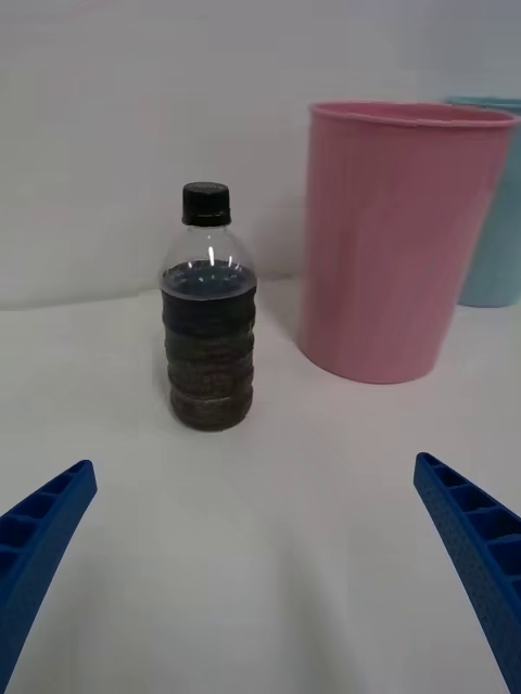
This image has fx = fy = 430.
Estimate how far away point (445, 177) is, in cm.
29.8
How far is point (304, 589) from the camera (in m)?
0.230
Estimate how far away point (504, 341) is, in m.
0.472
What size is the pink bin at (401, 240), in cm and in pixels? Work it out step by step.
Physical size ≈ 26.8 cm
Edges: (395, 382), (413, 104)
Size in pixels = √((413 − 395)² + (382 − 104)²) = 279 px
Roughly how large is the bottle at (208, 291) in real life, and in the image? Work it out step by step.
Physical size ≈ 18.5 cm
Edges: (208, 182), (208, 431)
Size in pixels = 431 − 182 = 249 px
